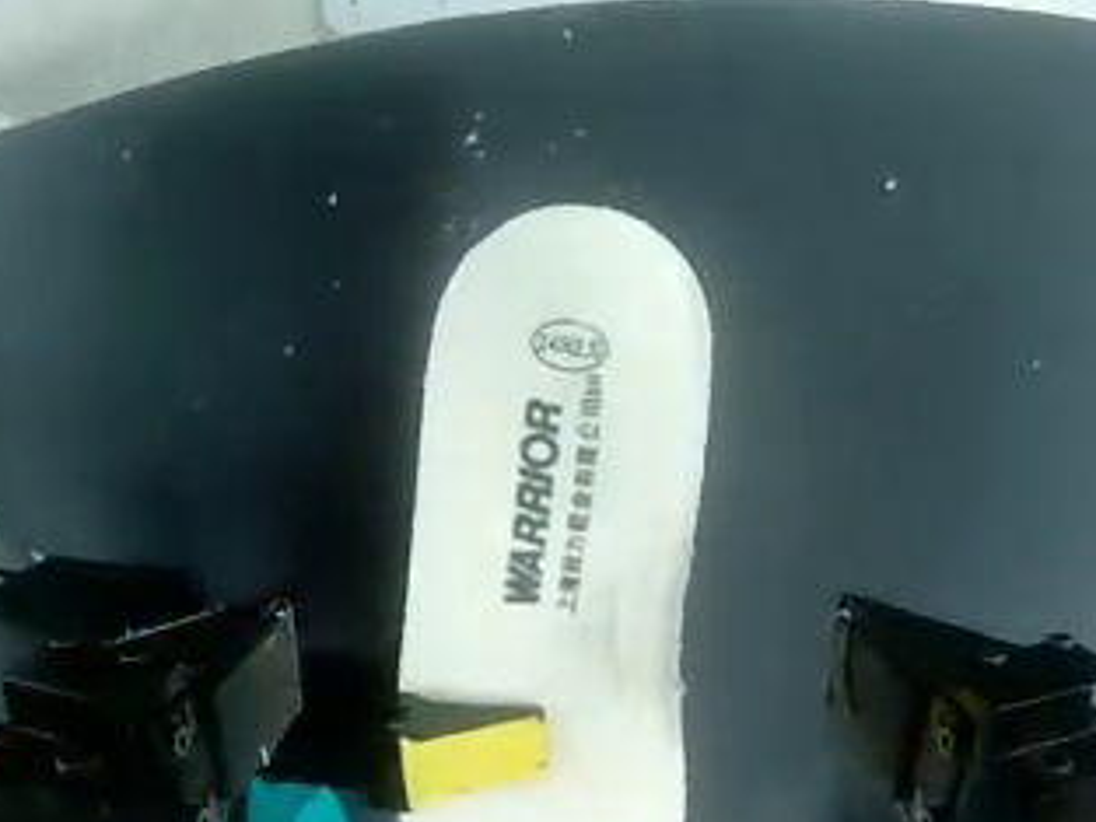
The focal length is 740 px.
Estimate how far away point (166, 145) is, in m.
0.31
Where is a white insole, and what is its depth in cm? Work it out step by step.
Location: (572, 365)
Endpoints: (412, 583), (681, 599)
Size in pixels = sqrt((681 - 412)^2 + (599 - 583)^2) = 269 px
Real size ≈ 6.6 cm
Distance from the camera = focal length * real size / size in pixels = 740 * 6.6 / 269 = 18.2 cm
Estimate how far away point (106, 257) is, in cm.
32.8
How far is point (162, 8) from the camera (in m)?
1.02
